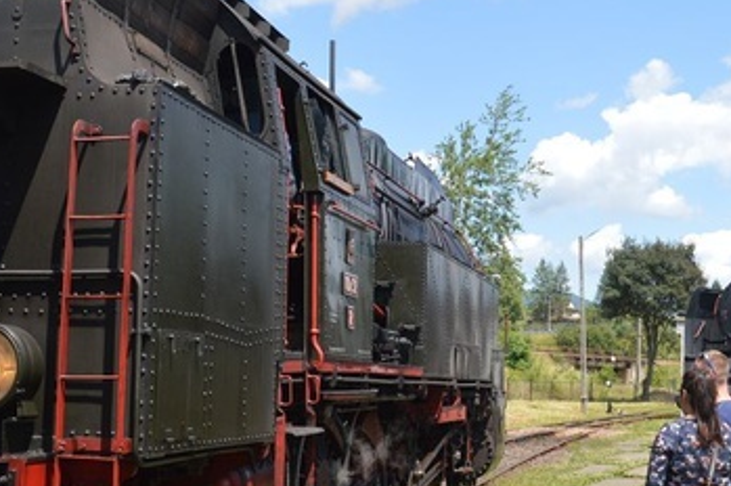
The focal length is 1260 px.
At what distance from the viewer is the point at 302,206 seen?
823 centimetres

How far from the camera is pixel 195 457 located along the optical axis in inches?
257

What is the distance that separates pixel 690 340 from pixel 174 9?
38.5 ft

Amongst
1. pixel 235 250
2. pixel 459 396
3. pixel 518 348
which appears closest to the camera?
pixel 235 250

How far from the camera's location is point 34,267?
5.77 metres

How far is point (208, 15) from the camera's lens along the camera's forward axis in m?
7.53

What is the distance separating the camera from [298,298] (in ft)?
27.1

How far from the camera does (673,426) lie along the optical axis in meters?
6.02

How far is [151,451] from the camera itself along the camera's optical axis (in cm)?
568

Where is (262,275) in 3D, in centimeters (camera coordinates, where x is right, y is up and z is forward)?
(-56, -18, 706)

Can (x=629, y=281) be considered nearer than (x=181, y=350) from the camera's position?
No

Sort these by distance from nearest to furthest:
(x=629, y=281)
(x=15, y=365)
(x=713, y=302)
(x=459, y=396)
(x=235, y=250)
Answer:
(x=15, y=365) < (x=235, y=250) < (x=459, y=396) < (x=713, y=302) < (x=629, y=281)

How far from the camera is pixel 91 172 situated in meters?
5.77

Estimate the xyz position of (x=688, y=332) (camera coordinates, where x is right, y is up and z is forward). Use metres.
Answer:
(4.47, -1.24, 17.14)

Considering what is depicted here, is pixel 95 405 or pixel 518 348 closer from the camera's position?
pixel 95 405

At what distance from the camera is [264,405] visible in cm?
703

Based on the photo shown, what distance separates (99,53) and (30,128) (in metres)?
0.58

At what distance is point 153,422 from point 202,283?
811 mm

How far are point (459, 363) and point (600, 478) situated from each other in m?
5.35

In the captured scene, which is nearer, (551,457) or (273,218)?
(273,218)

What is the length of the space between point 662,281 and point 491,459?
45.2 meters

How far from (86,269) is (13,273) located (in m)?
0.33

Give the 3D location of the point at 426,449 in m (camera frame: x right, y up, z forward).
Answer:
(0.57, -1.93, 11.80)
